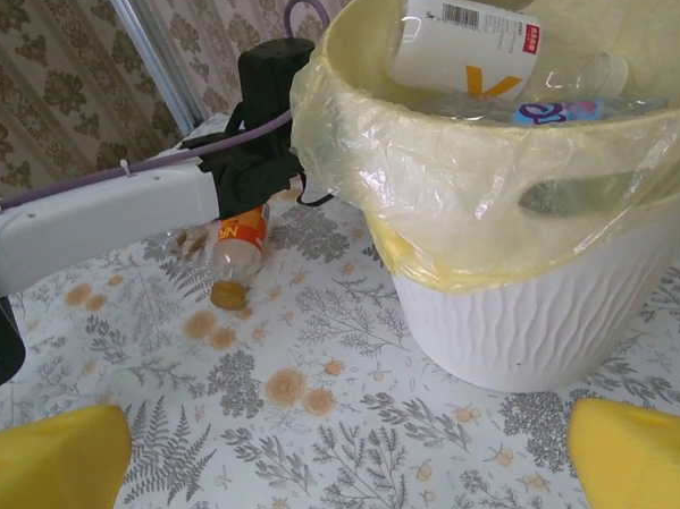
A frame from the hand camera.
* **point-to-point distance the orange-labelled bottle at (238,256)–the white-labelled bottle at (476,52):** 355 millimeters
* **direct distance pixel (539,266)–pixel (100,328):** 538 millimeters
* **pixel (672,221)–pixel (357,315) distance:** 325 millimeters
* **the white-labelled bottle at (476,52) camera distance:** 312 millimeters
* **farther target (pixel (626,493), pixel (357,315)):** pixel (357,315)
